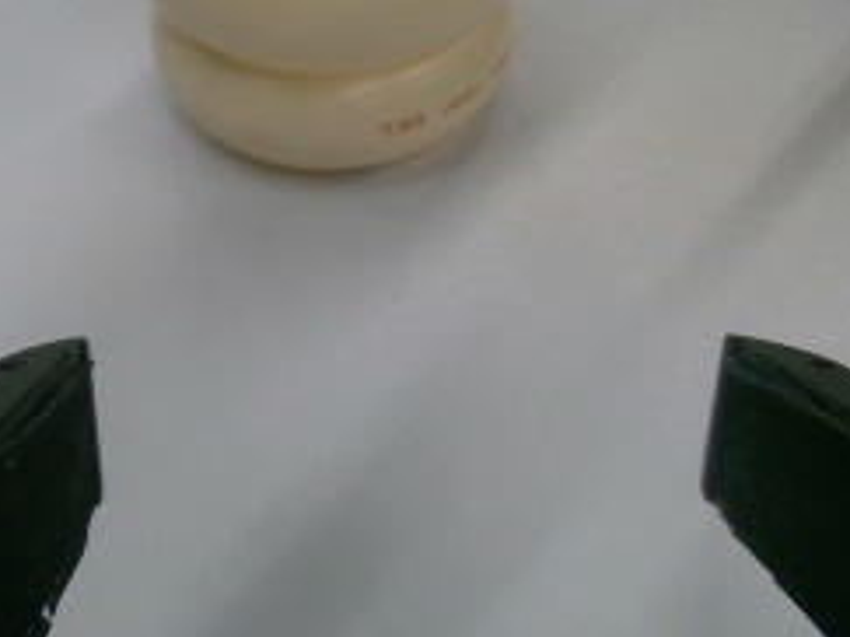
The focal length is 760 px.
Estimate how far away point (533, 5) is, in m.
0.254
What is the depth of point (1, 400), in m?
0.078
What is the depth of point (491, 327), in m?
0.186
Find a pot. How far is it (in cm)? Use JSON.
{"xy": [334, 54], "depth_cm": 17.3}
